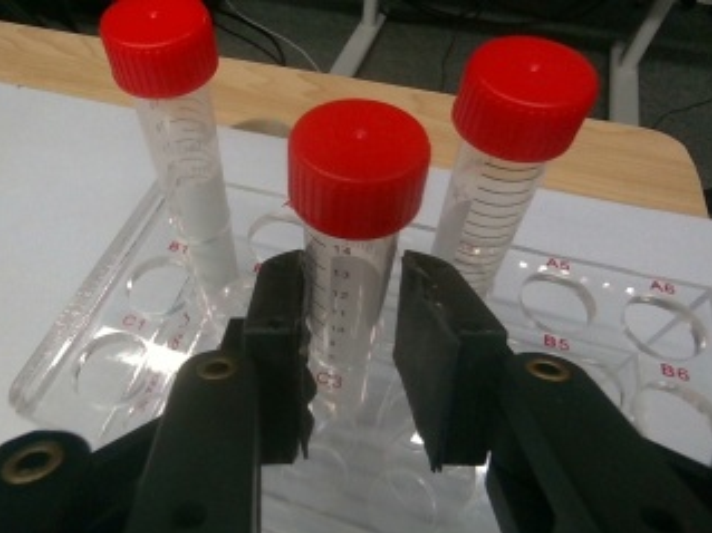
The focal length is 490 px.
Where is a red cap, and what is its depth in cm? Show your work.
Location: (360, 146)
Opposite edges: (289, 169), (425, 169)
Size in pixels = 425 - 289 = 136 px
True size: about 1.8 cm
Distance = focal length * true size / size in pixels = 490 * 1.8 / 136 = 6.5 cm
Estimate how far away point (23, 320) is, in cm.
20.0
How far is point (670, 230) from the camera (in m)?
0.223
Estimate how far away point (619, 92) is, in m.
1.261
